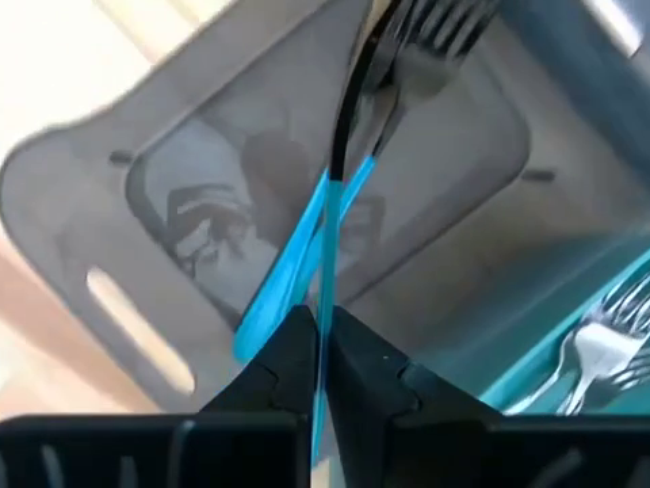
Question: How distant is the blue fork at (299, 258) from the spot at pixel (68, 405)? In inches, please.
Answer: Approximately 5.7 in

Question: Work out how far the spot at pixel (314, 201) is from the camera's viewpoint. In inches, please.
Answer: Approximately 8.2 in

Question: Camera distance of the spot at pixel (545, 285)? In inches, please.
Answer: Approximately 8.4 in

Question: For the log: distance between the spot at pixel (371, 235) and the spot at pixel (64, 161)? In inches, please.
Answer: Approximately 6.0 in

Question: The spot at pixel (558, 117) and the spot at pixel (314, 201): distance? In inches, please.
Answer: Approximately 4.7 in

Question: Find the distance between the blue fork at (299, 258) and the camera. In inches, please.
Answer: Approximately 8.3 in

